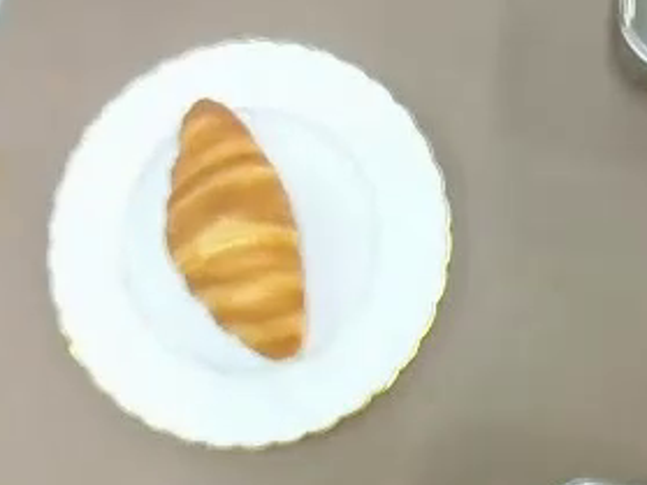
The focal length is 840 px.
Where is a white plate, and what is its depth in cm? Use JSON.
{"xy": [362, 177], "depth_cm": 45.0}
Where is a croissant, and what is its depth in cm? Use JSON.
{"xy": [228, 221], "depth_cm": 41.0}
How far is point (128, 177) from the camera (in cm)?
46.0
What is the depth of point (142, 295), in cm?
45.5
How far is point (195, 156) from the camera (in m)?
0.427
